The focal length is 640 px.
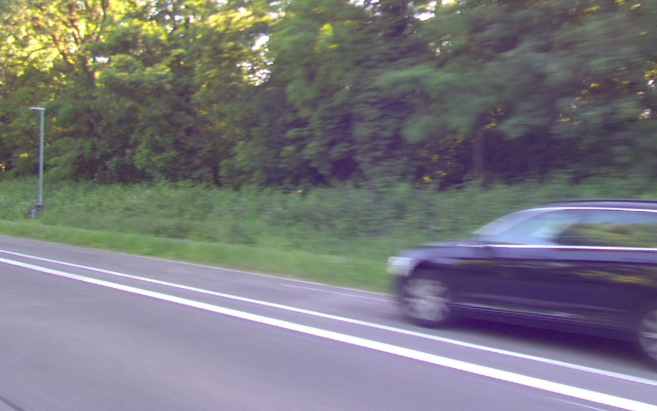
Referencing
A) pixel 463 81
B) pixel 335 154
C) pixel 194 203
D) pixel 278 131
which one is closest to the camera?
pixel 463 81

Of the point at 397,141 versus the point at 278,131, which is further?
the point at 278,131

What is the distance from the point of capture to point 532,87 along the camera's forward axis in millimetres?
15478

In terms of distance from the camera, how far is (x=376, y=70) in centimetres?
1896

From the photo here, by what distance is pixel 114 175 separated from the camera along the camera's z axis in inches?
1463

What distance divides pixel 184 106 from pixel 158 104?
1266mm

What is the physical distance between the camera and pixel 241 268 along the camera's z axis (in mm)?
12984

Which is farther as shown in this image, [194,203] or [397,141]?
[194,203]

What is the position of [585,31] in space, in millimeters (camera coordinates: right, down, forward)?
(6657, -4376, 15726)

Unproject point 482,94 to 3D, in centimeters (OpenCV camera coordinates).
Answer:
(418, -293, 1681)

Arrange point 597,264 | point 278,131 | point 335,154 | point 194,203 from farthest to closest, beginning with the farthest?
1. point 278,131
2. point 194,203
3. point 335,154
4. point 597,264

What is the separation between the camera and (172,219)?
2377 centimetres

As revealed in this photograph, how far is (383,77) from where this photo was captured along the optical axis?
55.0ft

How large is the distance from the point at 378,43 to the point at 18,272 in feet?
37.6

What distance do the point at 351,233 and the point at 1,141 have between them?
44.3 metres

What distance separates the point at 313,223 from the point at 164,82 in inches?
609

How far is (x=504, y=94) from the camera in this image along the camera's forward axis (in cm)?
1641

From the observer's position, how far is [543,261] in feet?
19.7

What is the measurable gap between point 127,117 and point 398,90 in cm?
2381

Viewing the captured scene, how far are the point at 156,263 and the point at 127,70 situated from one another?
1985cm

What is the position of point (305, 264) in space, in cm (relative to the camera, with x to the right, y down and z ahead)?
(-41, 107, 1225)

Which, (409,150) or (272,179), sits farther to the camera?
(272,179)

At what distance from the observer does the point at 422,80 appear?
1646cm
